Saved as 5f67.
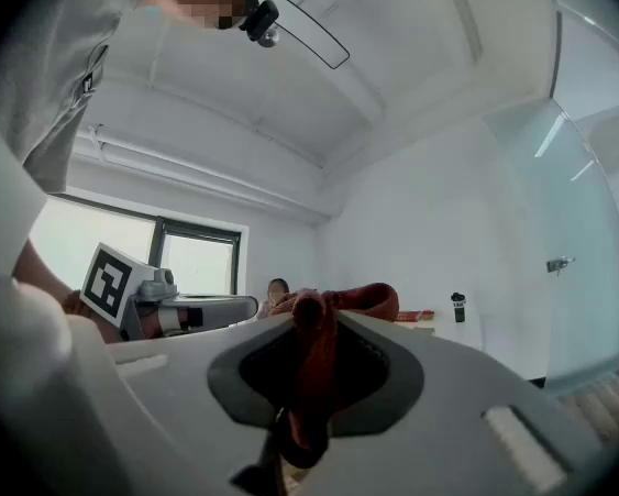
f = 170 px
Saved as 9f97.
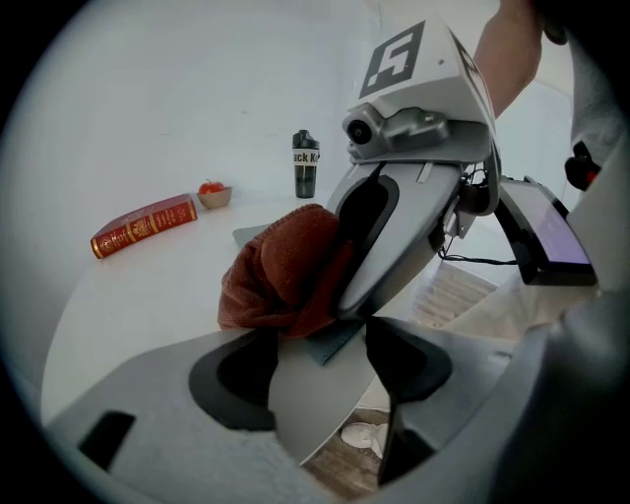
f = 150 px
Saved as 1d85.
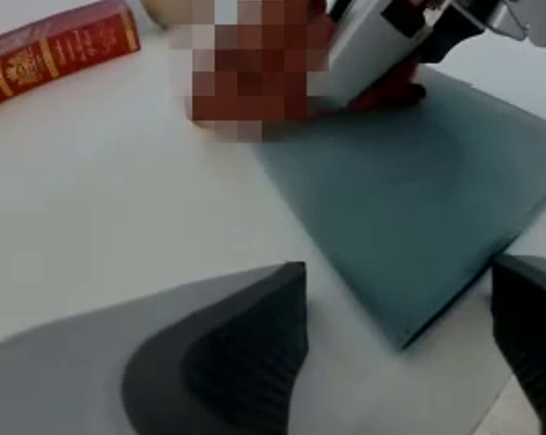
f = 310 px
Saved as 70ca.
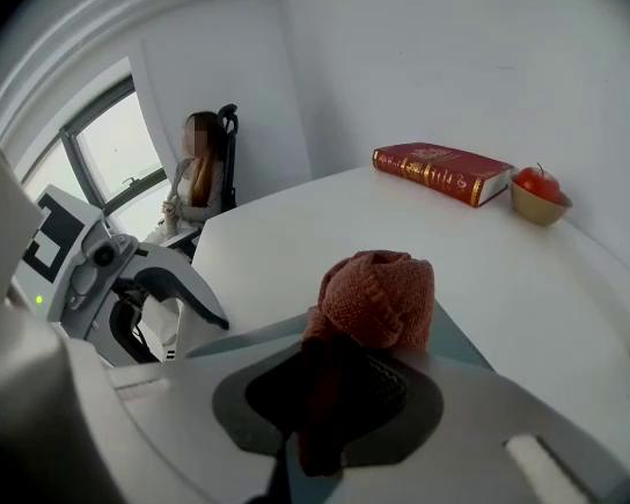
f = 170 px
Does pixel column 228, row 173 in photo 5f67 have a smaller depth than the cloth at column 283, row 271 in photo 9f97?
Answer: No
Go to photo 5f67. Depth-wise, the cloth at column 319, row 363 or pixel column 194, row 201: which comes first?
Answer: The cloth at column 319, row 363
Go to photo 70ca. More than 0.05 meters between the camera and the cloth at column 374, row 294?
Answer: Yes
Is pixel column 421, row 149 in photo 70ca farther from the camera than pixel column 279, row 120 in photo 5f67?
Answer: No
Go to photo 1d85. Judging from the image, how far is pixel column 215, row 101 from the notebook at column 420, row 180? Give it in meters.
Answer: 0.12 meters
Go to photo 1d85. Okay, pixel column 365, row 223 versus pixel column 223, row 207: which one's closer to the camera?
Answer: Pixel column 365, row 223
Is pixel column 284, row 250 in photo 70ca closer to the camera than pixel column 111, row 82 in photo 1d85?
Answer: Yes
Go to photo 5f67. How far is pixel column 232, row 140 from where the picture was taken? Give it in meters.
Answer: 1.68 meters
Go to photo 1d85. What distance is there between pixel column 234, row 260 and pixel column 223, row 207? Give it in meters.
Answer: 0.03 meters
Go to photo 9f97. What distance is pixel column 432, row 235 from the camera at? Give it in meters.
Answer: 0.07 meters
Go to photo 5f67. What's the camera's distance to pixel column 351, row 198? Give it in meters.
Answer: 2.02 meters
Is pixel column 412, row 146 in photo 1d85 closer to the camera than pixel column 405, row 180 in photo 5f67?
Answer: Yes
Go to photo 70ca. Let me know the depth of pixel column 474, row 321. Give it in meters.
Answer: 0.11 meters
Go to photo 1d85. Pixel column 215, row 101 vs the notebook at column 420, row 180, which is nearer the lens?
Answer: The notebook at column 420, row 180
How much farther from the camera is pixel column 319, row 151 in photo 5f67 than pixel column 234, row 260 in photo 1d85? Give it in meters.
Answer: 2.28 meters
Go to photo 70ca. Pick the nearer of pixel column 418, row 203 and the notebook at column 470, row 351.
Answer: The notebook at column 470, row 351
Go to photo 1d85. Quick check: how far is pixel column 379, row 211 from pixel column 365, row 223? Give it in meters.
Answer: 0.01 meters
